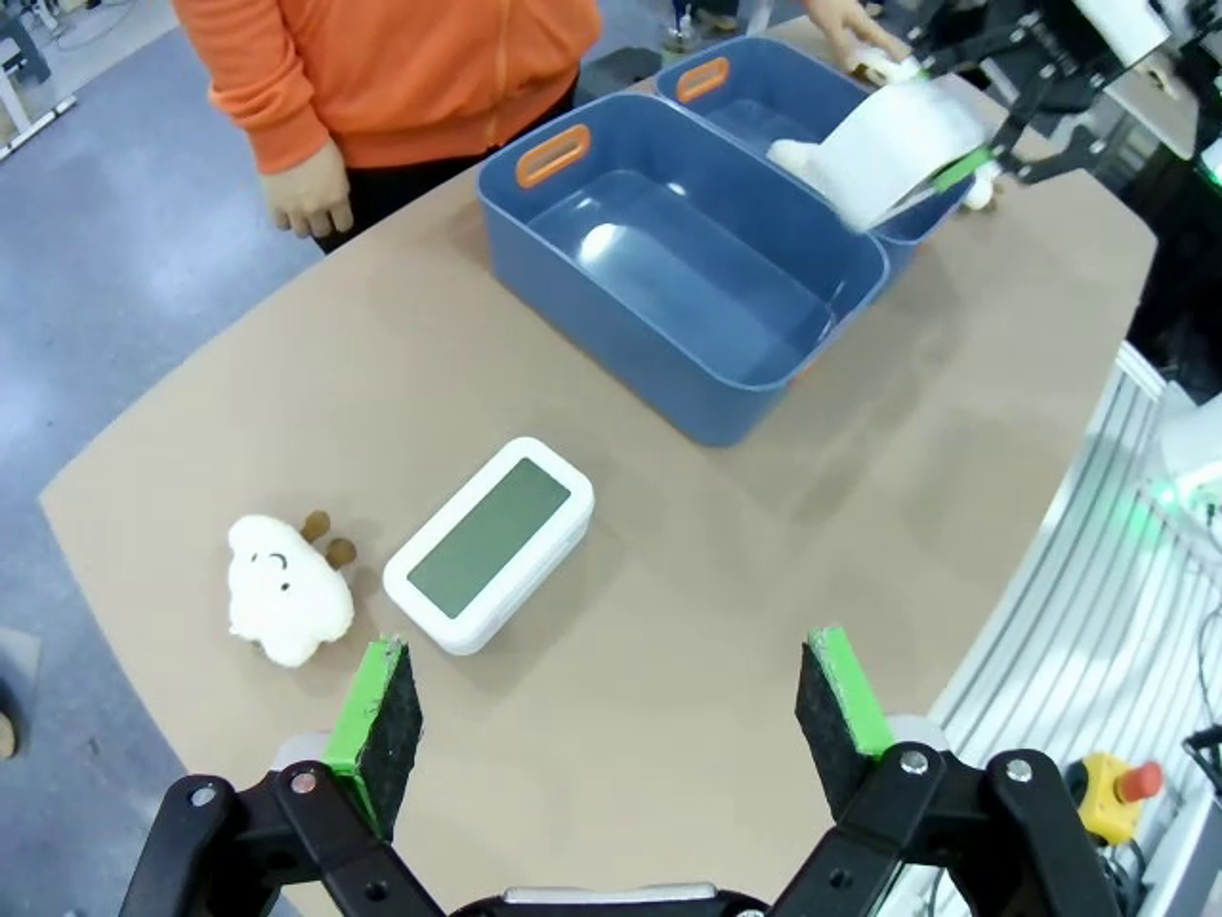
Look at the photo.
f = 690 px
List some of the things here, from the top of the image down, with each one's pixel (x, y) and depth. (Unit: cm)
- blue plastic bin: [758, 92], 66.4 cm
- white plush toy: [881, 161], 30.1 cm
- blue plastic bin: [699, 276], 56.4 cm
- white digital clock: [487, 549], 40.7 cm
- white plush toy: [289, 597], 38.3 cm

